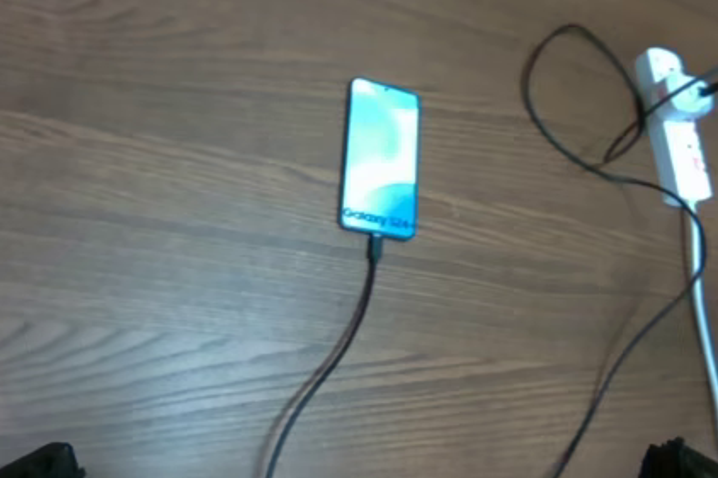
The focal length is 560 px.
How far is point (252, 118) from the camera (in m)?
0.497
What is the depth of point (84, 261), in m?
0.418
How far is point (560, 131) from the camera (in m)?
0.641
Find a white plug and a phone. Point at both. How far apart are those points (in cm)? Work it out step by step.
White plug: pixel (662, 77), depth ≈ 69.1 cm
Phone: pixel (378, 210), depth ≈ 51.5 cm
Gap in the image plane ≈ 41.3 cm
Depth gap = 69.1 − 51.5 = 17.6 cm
Straight-line distance = √(gap in the image plane² + depth gap²) = √(41.3² + 17.6²) = 44.9 cm
